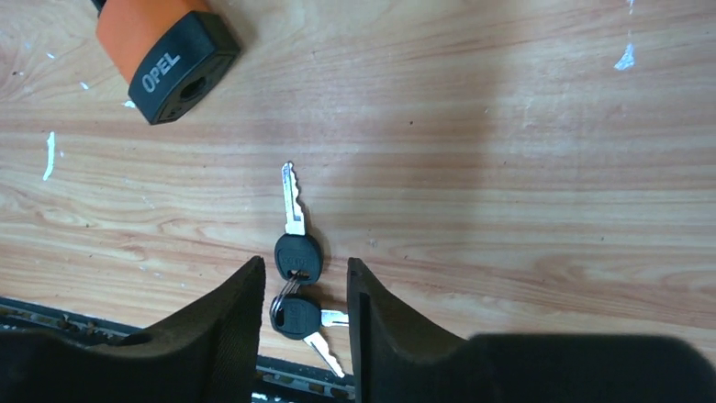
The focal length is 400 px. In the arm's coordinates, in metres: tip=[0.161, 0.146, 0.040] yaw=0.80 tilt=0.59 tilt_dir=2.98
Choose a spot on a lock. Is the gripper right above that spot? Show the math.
Lock: pixel (171, 47)
Going straight down, the gripper lands at: (331, 239)
Error right in the picture ≈ -0.050 m
Error up in the picture ≈ 0.077 m
Picture right, in the arm's axes = (cos(yaw), sin(yaw)) = (cos(0.80), sin(0.80)) = (0.697, 0.717)
Picture up, in the arm's axes = (-sin(yaw), cos(yaw)) = (-0.717, 0.697)
Move = error right * picture right + error up * picture up = -0.050 * (0.697, 0.717) + 0.077 * (-0.717, 0.697) = (-0.090, 0.018) m
Goal = tip + move = (0.161, 0.146) + (-0.090, 0.018) = (0.071, 0.164) m
Length of the move = sqrt((-0.090)^2 + 0.018^2) = 0.092 m
Lined up (within 0.02 m)? 0.092 >= 0.02, so no
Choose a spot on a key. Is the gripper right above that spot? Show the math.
Key: pixel (298, 249)
Going straight down, the gripper lands at: (331, 239)
Error right in the picture ≈ -0.014 m
Error up in the picture ≈ -0.004 m
Picture right, in the arm's axes = (cos(yaw), sin(yaw)) = (cos(0.80), sin(0.80)) = (0.697, 0.717)
Picture up, in the arm's axes = (-sin(yaw), cos(yaw)) = (-0.717, 0.697)
Move = error right * picture right + error up * picture up = -0.014 * (0.697, 0.717) + (-0.004) * (-0.717, 0.697) = (-0.007, -0.013) m
Goal = tip + move = (0.161, 0.146) + (-0.007, -0.013) = (0.154, 0.133) m
Length of the move = sqrt((-0.007)^2 + (-0.013)^2) = 0.015 m
Lined up (within 0.02 m)? 0.015 < 0.02, so yes
